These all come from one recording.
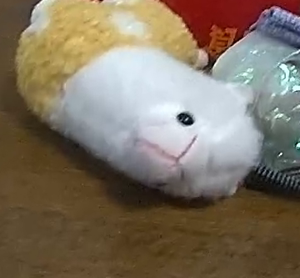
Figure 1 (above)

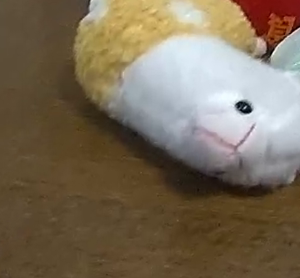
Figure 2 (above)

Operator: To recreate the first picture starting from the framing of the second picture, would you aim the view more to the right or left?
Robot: right
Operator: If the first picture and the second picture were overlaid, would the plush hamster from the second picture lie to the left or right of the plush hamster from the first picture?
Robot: right
